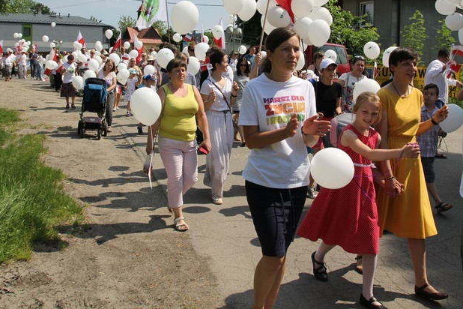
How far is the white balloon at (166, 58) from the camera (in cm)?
769.1
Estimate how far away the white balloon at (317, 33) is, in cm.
561.3
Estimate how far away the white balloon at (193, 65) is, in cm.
794.1
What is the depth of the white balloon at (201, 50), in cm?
939.1
